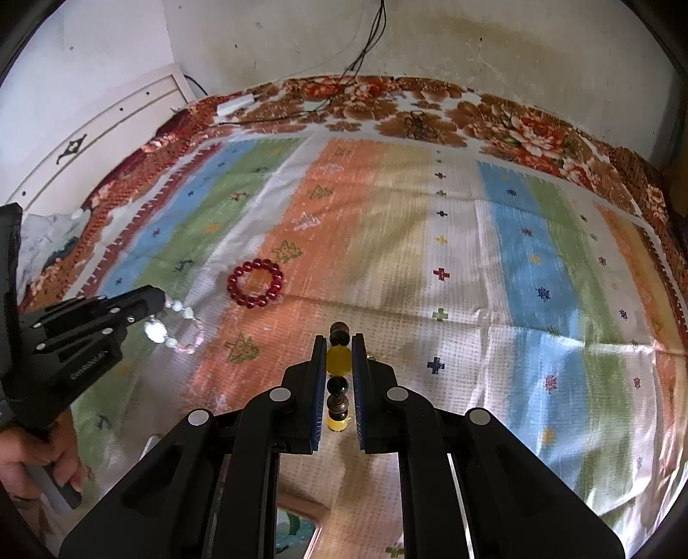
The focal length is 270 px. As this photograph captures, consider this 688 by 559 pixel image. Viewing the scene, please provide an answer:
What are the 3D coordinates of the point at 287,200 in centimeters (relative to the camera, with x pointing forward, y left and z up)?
(40.1, 8.9, 12.9)

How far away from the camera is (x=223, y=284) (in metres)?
0.305

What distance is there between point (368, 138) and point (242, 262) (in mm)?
403

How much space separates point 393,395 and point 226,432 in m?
0.051

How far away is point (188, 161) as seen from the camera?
0.549 m

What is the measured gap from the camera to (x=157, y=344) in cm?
25.1

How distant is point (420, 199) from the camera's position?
38.5 cm

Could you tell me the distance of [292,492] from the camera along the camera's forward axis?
16.8cm

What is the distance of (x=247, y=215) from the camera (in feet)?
1.266

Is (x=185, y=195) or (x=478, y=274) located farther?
(x=185, y=195)

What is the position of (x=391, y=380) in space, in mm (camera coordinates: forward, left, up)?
(87, -17, -34)

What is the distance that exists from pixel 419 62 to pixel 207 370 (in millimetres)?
958

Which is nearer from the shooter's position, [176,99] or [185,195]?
[185,195]

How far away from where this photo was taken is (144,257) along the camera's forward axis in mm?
347

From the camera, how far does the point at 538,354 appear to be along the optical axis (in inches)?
8.50

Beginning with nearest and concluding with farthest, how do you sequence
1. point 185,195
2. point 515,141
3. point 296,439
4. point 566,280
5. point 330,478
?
point 296,439, point 330,478, point 566,280, point 185,195, point 515,141

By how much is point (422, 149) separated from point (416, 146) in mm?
17
